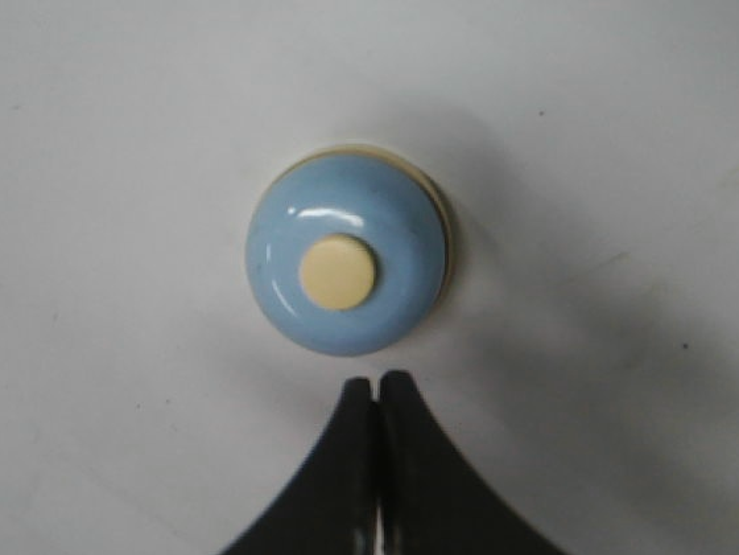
distance camera to the surface at (718, 443)	22 centimetres
camera depth of the surface at (197, 412)	23 centimetres
the surface at (709, 139) camera depth	20 centimetres
spatial distance the surface at (718, 443) to the surface at (197, 412)	17 centimetres
estimated 3D distance, the surface at (673, 193) to the surface at (500, 190)	5 centimetres
distance from camera to the surface at (673, 193)	20 centimetres
straight-line distance the surface at (709, 139) to the surface at (185, 192)	16 centimetres
camera-to-surface at (454, 5) distance	19 centimetres
